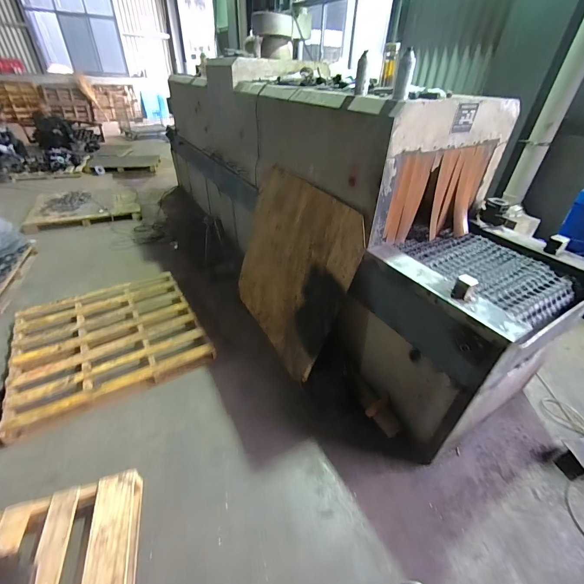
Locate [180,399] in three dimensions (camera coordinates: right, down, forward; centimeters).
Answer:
(-63.9, 61.4, 169.9)

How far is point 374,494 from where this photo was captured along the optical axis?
1.310m

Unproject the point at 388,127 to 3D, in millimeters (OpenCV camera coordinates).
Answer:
(378, -642, 1159)

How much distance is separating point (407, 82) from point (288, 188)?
0.819 meters

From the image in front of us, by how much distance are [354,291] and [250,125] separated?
1390 millimetres

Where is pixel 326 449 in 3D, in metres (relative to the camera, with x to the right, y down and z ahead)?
(0.178, 0.822, 1.554)

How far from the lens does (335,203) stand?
1.524 metres

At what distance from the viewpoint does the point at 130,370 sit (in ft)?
5.831

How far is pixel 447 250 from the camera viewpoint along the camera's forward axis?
1563 mm

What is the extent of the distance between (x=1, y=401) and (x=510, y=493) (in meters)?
2.584

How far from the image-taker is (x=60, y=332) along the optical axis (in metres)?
1.984

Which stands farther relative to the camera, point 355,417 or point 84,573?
point 355,417

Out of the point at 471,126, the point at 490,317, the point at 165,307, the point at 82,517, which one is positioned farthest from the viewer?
the point at 165,307

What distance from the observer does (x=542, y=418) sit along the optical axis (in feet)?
5.414

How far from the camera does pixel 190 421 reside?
1631 millimetres

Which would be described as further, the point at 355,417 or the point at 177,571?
the point at 355,417

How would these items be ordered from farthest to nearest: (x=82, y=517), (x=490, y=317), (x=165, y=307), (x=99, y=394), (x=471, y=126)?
(x=165, y=307), (x=99, y=394), (x=471, y=126), (x=82, y=517), (x=490, y=317)

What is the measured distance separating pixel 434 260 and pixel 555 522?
121.4 centimetres

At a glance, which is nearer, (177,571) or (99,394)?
(177,571)

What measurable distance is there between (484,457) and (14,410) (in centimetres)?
239.1

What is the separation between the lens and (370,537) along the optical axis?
1220 mm

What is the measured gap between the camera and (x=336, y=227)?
1.515 meters

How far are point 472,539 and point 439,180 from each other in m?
1.596
